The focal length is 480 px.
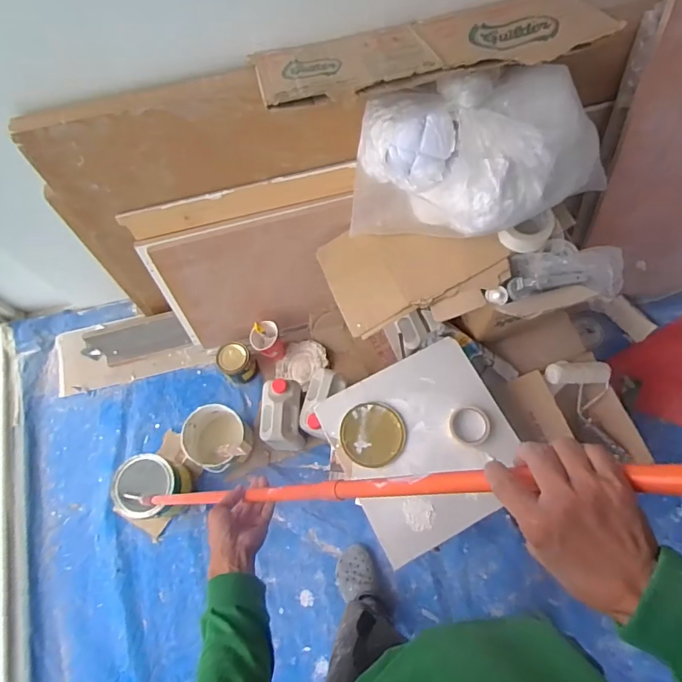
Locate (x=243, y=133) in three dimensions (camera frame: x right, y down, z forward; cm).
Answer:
(-21.1, -44.9, 104.5)

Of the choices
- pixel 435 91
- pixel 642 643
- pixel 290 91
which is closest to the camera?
pixel 642 643

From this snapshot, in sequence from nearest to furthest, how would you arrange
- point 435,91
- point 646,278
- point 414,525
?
point 435,91 → point 414,525 → point 646,278

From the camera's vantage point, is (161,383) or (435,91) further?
(161,383)

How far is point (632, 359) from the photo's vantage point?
64.05 inches

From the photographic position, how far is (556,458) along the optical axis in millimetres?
359

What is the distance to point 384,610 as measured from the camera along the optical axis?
133.8 centimetres

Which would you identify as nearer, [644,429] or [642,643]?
[642,643]

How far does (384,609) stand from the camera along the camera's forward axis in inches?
52.70

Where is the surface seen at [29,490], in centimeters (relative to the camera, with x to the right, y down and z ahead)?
(-91.6, 43.9, 141.8)

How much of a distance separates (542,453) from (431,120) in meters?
0.78

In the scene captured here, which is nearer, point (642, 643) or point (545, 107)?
point (642, 643)

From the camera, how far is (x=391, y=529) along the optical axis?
1100mm

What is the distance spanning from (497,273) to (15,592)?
1530 mm

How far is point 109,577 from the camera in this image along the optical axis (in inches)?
53.60

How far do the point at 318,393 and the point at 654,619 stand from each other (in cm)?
105.9

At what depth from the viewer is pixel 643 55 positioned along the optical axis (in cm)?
105.1

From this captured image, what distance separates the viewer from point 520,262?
111.9 cm

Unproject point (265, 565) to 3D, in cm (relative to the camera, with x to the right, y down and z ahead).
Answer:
(-22.0, 65.1, 139.9)

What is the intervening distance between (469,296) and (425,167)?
1.017ft

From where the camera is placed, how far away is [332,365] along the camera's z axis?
5.203 feet

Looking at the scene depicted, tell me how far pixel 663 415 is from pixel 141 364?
1.71 m

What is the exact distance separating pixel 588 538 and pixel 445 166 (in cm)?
85.4
